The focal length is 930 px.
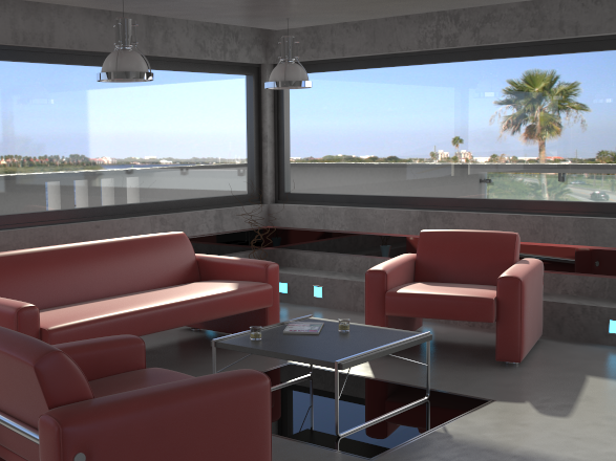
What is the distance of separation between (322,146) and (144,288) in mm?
3100

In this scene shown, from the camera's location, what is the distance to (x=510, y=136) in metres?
8.53

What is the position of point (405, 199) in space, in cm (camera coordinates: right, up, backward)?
(94, 30, -917)

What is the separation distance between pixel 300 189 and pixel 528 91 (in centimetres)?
268

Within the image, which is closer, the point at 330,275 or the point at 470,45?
the point at 470,45

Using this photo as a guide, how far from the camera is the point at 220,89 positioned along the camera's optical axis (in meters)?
9.54

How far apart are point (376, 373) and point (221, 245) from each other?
324 cm

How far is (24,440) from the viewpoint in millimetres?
3834

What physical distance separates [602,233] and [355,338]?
3.06 meters

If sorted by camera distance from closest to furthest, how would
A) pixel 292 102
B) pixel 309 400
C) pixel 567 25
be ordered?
pixel 309 400, pixel 567 25, pixel 292 102

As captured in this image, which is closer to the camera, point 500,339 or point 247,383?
point 247,383

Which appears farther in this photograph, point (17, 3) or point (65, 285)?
point (17, 3)

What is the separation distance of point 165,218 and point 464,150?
287 centimetres

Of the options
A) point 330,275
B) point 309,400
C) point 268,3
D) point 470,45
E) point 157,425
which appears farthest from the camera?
point 330,275

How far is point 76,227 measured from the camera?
7.93m

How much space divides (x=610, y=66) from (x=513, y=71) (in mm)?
837

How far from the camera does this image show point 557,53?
8.18 metres

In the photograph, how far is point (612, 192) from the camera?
804 centimetres

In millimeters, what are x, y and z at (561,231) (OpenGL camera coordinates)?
(2142, -5, -8128)

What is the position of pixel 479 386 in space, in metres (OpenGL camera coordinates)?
(1.13, -1.04, -6.33)

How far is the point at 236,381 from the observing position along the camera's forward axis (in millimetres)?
3888

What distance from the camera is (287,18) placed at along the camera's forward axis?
7.60m

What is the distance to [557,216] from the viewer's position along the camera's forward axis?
8.15 m
